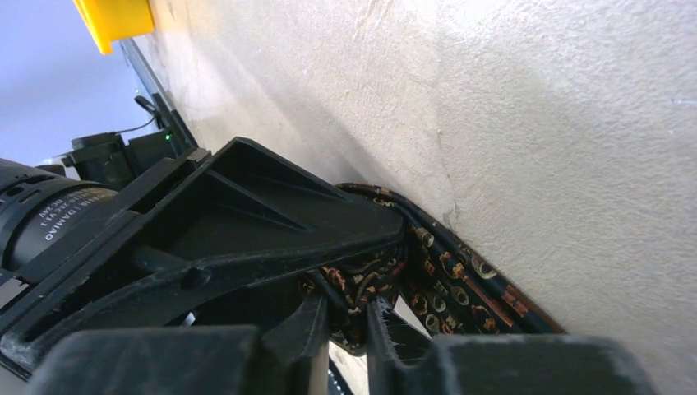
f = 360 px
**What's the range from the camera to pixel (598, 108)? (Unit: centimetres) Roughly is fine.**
Somewhere near 8 centimetres.

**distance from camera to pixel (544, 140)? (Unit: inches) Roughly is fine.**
It's roughly 4 inches from the lens.

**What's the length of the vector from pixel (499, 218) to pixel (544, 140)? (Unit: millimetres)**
Approximately 30 millimetres.

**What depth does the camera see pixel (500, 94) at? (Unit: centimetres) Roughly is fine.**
I'd say 10 centimetres.

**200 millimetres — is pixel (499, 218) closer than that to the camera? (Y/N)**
Y

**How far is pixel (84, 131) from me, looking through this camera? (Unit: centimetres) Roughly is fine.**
Around 74 centimetres.

